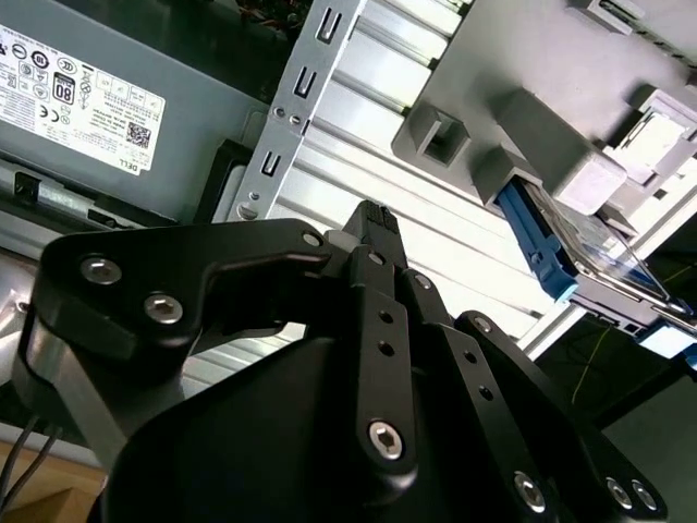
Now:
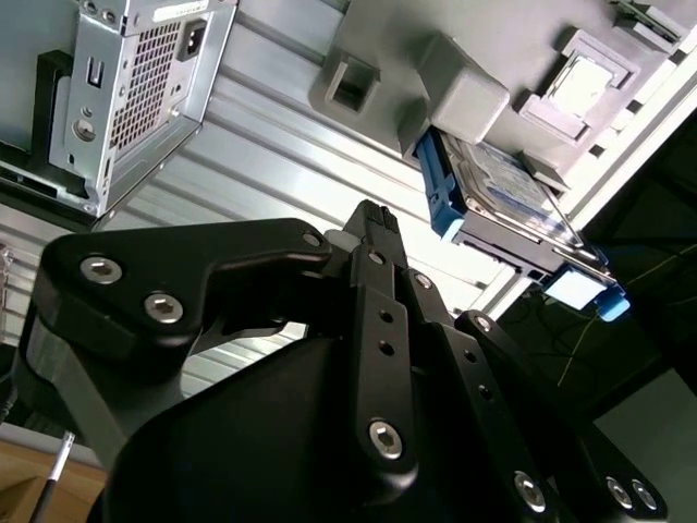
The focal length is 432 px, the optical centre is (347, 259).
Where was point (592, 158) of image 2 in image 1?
[655, 201]
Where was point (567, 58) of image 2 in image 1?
[643, 114]
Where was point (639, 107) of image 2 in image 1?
out of view
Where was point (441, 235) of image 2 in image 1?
[556, 296]
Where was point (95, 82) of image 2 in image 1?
[268, 171]
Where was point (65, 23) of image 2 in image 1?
[241, 114]
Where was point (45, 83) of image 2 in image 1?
[218, 170]
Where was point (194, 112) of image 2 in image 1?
hidden
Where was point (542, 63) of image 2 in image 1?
[616, 117]
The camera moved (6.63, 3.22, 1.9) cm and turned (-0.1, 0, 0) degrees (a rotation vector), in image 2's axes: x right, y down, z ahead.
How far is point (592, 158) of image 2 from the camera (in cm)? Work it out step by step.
Same point in image 1: (655, 201)
Lens distortion: small
With the camera's turn undone = (655, 201) rotated by (0.1, 0, 0) degrees = (655, 200)
Disparity in x = 655 − 592 = 63 px
Pixels from centre = 655 − 347 = 308 px
Depth = (focal length × move right − pixels from centre × move ahead) / disparity = (432 × 6.63 − 308 × 1.9) / 63 = (2864.16 − 585.2) / 63 = 2278.96 / 63 = 36.2 cm
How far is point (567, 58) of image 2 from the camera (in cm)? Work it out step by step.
Same point in image 1: (643, 114)
Lens distortion: small
With the camera's turn undone = (643, 114) rotated by (0.1, 0, 0) degrees = (643, 113)
Disparity in x = 643 − 567 = 76 px
Pixels from centre = 643 − 347 = 296 px
Depth = (focal length × move right − pixels from centre × move ahead) / disparity = (432 × 6.63 − 296 × 1.9) / 76 = (2864.16 − 562.4) / 76 = 2301.76 / 76 = 30.3 cm
